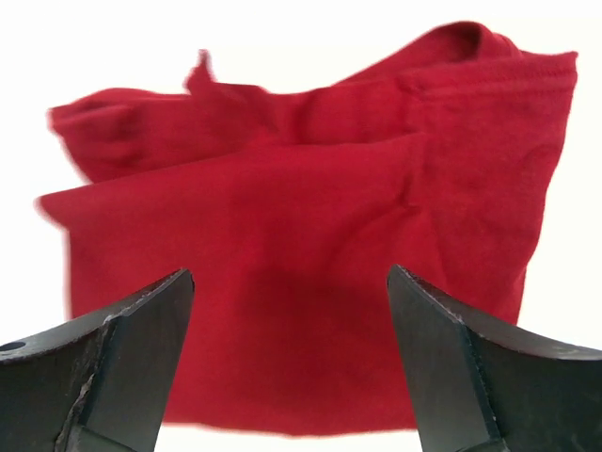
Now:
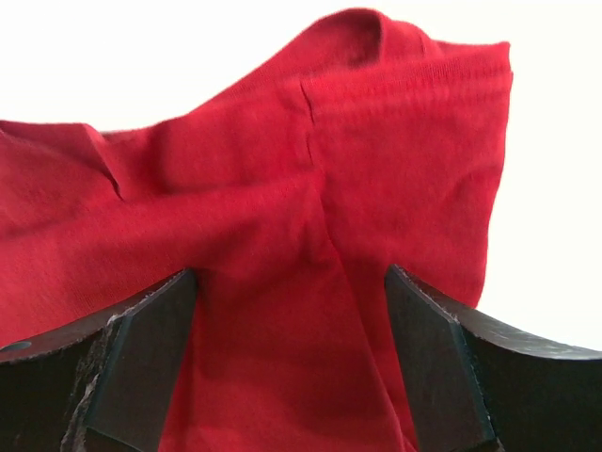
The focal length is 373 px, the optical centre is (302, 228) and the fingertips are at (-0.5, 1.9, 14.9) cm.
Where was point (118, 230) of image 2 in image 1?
[267, 165]
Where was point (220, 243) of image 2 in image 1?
[340, 184]
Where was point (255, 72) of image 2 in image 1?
[380, 63]
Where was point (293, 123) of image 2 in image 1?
[406, 101]
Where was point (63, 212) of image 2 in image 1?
[232, 148]
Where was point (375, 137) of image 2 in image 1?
[467, 115]
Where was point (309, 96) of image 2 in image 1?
[421, 81]
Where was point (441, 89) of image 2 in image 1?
[520, 83]
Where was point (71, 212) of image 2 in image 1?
[239, 148]
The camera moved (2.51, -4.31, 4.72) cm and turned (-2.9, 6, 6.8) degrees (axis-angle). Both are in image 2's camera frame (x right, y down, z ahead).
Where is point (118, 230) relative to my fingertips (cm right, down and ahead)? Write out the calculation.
Same point in image 1: (267, 165)
Lens distortion: small
Without the rotation = (267, 165) rotated by (2.9, -6, -6.8) degrees = (218, 151)
Shift in x = 218 - 118 = 100 px
Pixels from centre = 218 - 302 = -84 px
Depth = (focal length * move right - pixels from centre * move ahead) / shift = (373 * 2.51 - (-84) * 4.72) / 100 = (936.23 - (-396.48)) / 100 = 1332.71 / 100 = 13.3 cm
Right of the camera = (x - centre x) * depth / focal length = (118 - 302) * 13.3 / 373 = -6.6 cm
Down from the camera = (y - centre y) * depth / focal length = (230 - 228) * 13.3 / 373 = 0.1 cm
Offset = (right, down, depth) - fingertips = (-6.6, 0.1, 13.3) - (-0.5, 1.9, 14.9) = (-6.1, -1.8, -1.6) cm
Between the fingers? no
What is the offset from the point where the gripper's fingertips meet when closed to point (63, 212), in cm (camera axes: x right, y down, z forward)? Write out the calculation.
Same point in image 1: (232, 148)
Lens distortion: small
Without the rotation = (232, 148) rotated by (2.9, -6, -6.8) degrees = (179, 137)
Shift in x = 179 - 63 = 116 px
Pixels from centre = 179 - 302 = -123 px
Depth = (focal length * move right - pixels from centre * move ahead) / shift = (373 * 2.51 - (-123) * 4.72) / 116 = (936.23 - (-580.56)) / 116 = 1516.79 / 116 = 13.1 cm
Right of the camera = (x - centre x) * depth / focal length = (63 - 302) * 13.1 / 373 = -8.4 cm
Down from the camera = (y - centre y) * depth / focal length = (212 - 228) * 13.1 / 373 = -0.6 cm
Offset = (right, down, depth) - fingertips = (-8.4, -0.6, 13.1) - (-0.5, 1.9, 14.9) = (-7.9, -2.5, -1.8) cm
Between the fingers? no
